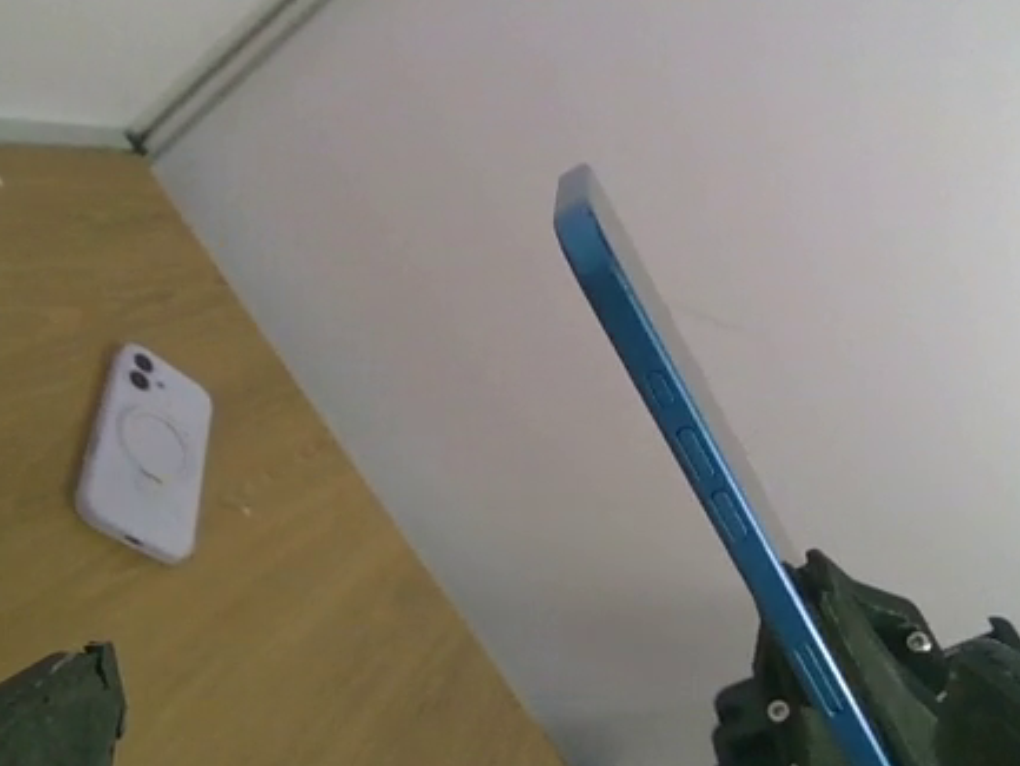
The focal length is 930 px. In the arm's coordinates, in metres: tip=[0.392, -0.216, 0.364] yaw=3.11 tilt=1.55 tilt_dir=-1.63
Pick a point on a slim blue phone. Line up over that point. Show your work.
Slim blue phone: pixel (670, 383)
Spot straight below the gripper: below the picture
Gap right in the picture ≈ 0.021 m
Gap up in the picture ≈ 0.078 m
Picture right, in the arm's axes = (cos(yaw), sin(yaw)) = (cos(3.11), sin(3.11)) = (-1.000, 0.032)
Picture up, in the arm's axes = (-sin(yaw), cos(yaw)) = (-0.032, -1.000)
Move = gap right * picture right + gap up * picture up = 0.021 * (-1.000, 0.032) + 0.078 * (-0.032, -1.000) = (-0.023, -0.077) m
New position = tip + move = (0.392, -0.216) + (-0.023, -0.077) = (0.369, -0.293) m
Distance to move = sqrt((-0.023)^2 + (-0.077)^2) = 0.080 m
Already lined up (within 0.02 m)? 0.080 >= 0.02, so no
